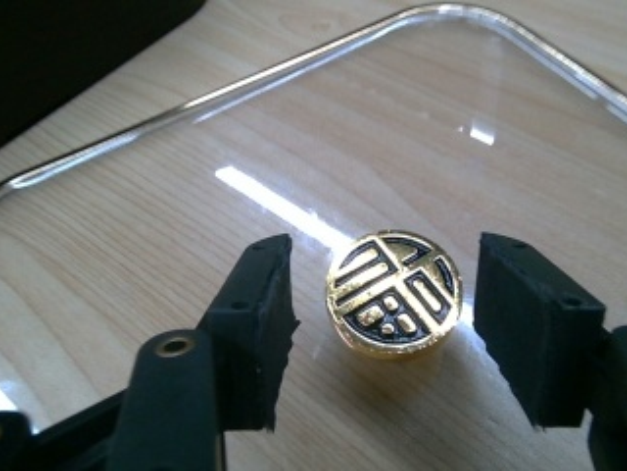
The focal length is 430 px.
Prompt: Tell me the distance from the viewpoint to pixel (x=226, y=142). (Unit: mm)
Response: Around 173mm.

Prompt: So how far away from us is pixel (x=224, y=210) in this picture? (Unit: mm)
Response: Around 155mm.

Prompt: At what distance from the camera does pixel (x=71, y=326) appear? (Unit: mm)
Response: Around 138mm.

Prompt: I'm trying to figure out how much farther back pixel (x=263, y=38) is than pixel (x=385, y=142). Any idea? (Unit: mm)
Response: Around 45mm.

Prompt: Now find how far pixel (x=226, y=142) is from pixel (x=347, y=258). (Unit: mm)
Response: Around 90mm.

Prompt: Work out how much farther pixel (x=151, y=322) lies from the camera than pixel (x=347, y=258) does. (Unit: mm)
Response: Around 29mm.

